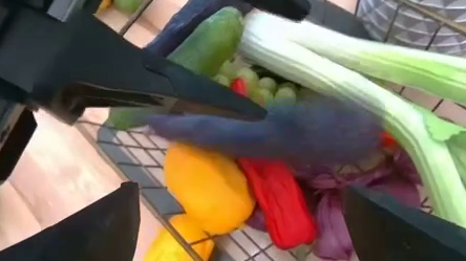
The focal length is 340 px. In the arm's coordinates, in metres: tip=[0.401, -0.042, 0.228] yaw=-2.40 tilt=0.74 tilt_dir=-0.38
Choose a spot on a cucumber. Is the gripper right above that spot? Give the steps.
Cucumber: pixel (208, 41)
Going straight down, the gripper lands at: (302, 220)
Offset right in the picture: about -0.054 m
Offset up in the picture: about 0.126 m
Picture right, in the arm's axes = (cos(yaw), sin(yaw)) = (cos(-2.40), sin(-2.40)) = (-0.737, -0.675)
Picture up, in the arm's axes = (-sin(yaw), cos(yaw)) = (0.675, -0.737)
Move = offset right * picture right + offset up * picture up = -0.054 * (-0.737, -0.675) + 0.126 * (0.675, -0.737) = (0.125, -0.056) m
New position = tip + move = (0.401, -0.042) + (0.125, -0.056) = (0.526, -0.098) m
Length of the move = sqrt(0.125^2 + (-0.056)^2) = 0.137 m
Lined up (within 0.02 m)? 0.137 >= 0.02, so no
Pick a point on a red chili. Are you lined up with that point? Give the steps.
Red chili: pixel (280, 203)
Going straight down, the gripper lands at: (302, 220)
Offset right in the picture: about -0.013 m
Offset up in the picture: about 0.011 m
Picture right, in the arm's axes = (cos(yaw), sin(yaw)) = (cos(-2.40), sin(-2.40)) = (-0.737, -0.675)
Picture up, in the arm's axes = (-sin(yaw), cos(yaw)) = (0.675, -0.737)
Move = offset right * picture right + offset up * picture up = -0.013 * (-0.737, -0.675) + 0.011 * (0.675, -0.737) = (0.017, 0.001) m
New position = tip + move = (0.401, -0.042) + (0.017, 0.001) = (0.418, -0.041) m
Length of the move = sqrt(0.017^2 + 0.001^2) = 0.017 m
Lined up (within 0.02 m)? 0.017 < 0.02, so yes
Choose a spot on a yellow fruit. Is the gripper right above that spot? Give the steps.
Yellow fruit: pixel (208, 188)
Going straight down, the gripper lands at: (302, 220)
Offset right in the picture: about -0.059 m
Offset up in the picture: about 0.021 m
Picture right, in the arm's axes = (cos(yaw), sin(yaw)) = (cos(-2.40), sin(-2.40)) = (-0.737, -0.675)
Picture up, in the arm's axes = (-sin(yaw), cos(yaw)) = (0.675, -0.737)
Move = offset right * picture right + offset up * picture up = -0.059 * (-0.737, -0.675) + 0.021 * (0.675, -0.737) = (0.058, 0.024) m
New position = tip + move = (0.401, -0.042) + (0.058, 0.024) = (0.459, -0.018) m
Length of the move = sqrt(0.058^2 + 0.024^2) = 0.063 m
Lined up (within 0.02 m)? 0.063 >= 0.02, so no
